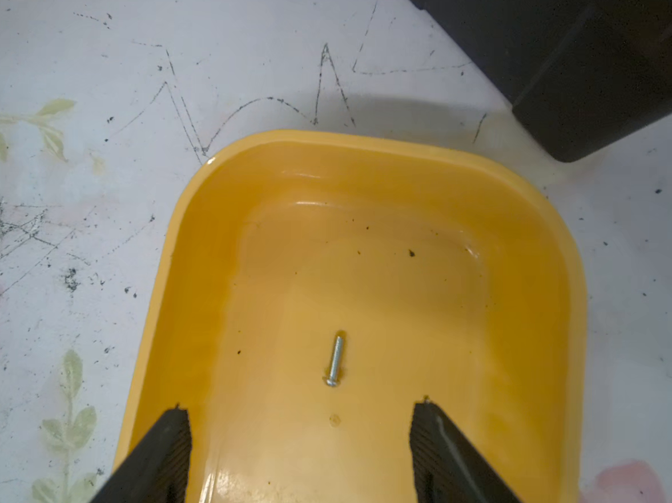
How far do the fingertips need to slide left or right to match up with the storage box located at (377, 254) (centimetres)? Count left as positive. -4.4
How far should I advance the hand so its fingertips are level with the storage box located at (377, 254) (centimetres)? 11.8
